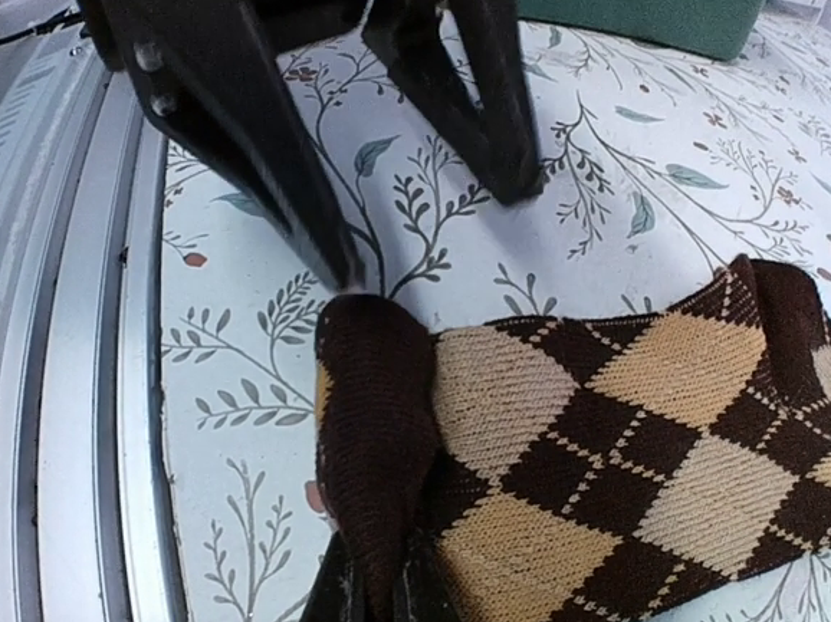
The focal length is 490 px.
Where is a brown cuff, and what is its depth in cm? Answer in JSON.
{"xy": [371, 388], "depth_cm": 9.7}
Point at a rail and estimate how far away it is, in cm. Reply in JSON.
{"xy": [71, 316], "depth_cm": 14.2}
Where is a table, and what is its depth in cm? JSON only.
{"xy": [243, 433], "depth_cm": 12.0}
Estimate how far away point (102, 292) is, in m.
0.148
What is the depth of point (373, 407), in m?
0.095
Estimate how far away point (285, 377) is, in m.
0.129
